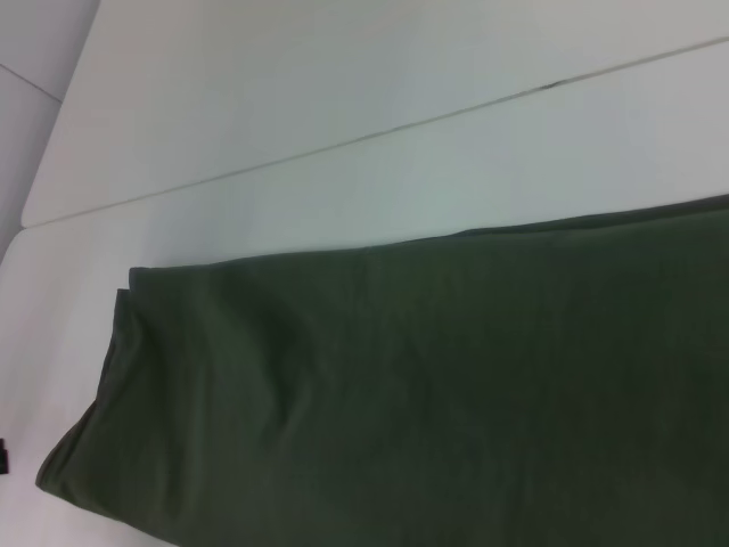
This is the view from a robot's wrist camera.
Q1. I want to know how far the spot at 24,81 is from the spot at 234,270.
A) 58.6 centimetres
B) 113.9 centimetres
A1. A

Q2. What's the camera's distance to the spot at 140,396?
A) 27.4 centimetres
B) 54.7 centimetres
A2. B

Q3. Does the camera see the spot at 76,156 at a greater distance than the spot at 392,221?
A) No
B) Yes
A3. B

